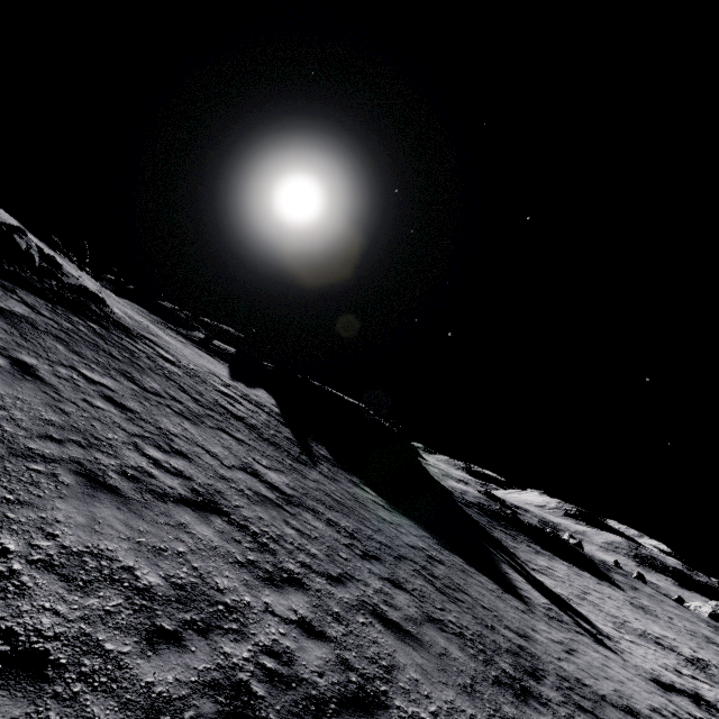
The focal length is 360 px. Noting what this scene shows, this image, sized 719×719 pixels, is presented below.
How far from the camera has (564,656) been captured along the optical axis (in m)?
11.3

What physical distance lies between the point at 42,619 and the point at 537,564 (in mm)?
33789

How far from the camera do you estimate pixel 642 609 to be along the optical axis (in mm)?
33000

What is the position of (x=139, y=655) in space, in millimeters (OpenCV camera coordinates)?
(-2200, 2966, 3602)

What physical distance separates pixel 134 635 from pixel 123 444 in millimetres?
4581

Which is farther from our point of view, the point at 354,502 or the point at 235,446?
the point at 354,502

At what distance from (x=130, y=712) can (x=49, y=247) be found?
30427 millimetres

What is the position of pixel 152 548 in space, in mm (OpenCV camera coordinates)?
(-2939, 2684, 5098)

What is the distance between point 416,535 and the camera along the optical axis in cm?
1498

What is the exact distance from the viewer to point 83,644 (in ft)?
11.1

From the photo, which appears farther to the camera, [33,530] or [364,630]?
[364,630]

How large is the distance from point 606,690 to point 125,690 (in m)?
13.4

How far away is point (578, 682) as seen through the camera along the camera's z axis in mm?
9828

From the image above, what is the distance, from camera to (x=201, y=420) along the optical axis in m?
12.1

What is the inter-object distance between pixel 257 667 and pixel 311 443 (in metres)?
16.2

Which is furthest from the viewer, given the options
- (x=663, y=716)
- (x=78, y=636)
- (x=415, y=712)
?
(x=663, y=716)

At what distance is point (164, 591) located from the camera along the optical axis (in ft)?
14.9

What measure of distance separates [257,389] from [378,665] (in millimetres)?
23935

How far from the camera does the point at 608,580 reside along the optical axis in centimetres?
4275

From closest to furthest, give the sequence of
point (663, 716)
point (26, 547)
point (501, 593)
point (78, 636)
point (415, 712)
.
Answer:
point (78, 636), point (26, 547), point (415, 712), point (663, 716), point (501, 593)

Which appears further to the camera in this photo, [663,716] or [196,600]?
[663,716]

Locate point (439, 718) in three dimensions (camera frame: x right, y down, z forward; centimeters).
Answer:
(119, 533, 534)

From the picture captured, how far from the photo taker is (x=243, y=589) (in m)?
5.44
